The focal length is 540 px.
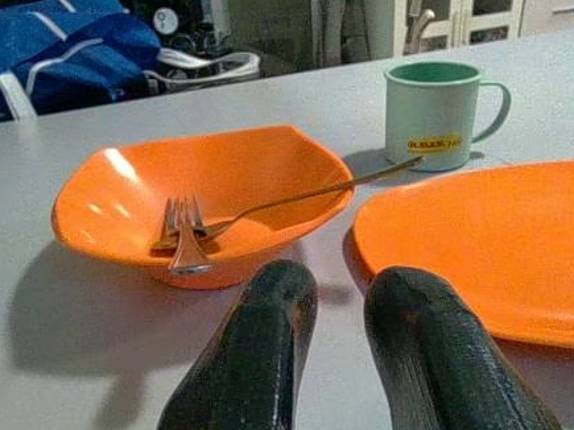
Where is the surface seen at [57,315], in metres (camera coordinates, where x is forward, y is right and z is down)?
(0.323, -0.138, 0.061)

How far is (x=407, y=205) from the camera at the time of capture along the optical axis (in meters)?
0.400

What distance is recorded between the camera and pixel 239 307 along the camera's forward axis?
8.1cm

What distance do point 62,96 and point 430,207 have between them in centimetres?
56.7

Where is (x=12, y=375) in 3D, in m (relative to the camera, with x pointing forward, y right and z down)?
(0.280, -0.144, 0.084)

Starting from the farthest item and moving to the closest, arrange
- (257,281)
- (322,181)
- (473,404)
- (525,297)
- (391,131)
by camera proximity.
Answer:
(391,131) → (322,181) → (525,297) → (257,281) → (473,404)

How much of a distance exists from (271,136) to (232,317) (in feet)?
1.140

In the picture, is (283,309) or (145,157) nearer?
(283,309)

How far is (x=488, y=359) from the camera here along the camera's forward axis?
68 mm

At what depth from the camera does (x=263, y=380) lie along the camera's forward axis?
64 millimetres

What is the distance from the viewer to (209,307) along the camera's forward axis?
31.9 centimetres

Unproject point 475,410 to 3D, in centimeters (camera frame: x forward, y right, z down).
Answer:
(6.0, 2.2, 2.2)

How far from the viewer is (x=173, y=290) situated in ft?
1.103

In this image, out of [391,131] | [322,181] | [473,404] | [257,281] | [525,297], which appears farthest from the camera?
[391,131]

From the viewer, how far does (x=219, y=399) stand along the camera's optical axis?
0.205 ft

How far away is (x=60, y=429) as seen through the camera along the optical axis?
0.808 ft

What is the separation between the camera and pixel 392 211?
393 millimetres

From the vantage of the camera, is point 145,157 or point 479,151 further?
point 479,151

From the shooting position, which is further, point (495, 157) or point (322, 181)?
point (495, 157)

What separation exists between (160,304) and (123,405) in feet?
0.258

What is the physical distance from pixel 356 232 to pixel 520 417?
30.3 cm

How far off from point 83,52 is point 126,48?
70 mm

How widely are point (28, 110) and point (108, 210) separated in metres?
0.436
